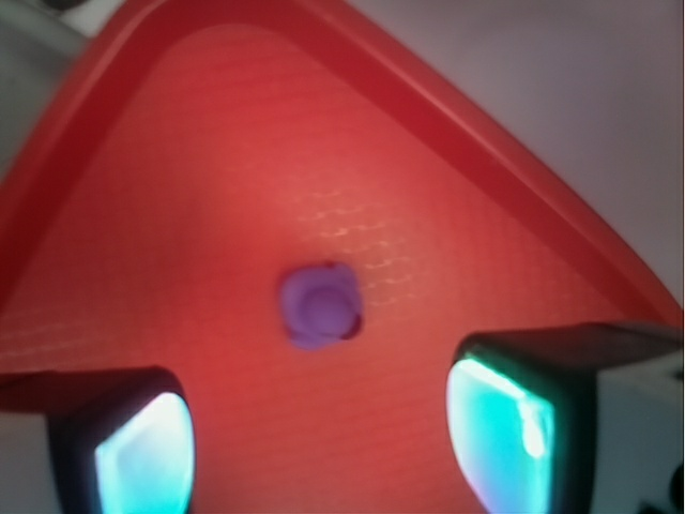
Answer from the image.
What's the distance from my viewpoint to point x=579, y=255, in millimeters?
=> 161 millimeters.
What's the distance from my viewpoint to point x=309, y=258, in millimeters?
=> 150 millimeters.
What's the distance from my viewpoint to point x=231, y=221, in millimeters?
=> 145 millimeters.
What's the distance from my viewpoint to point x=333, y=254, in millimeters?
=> 151 millimeters.
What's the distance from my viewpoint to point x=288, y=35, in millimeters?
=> 137 millimeters.
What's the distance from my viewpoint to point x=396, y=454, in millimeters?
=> 165 millimeters.
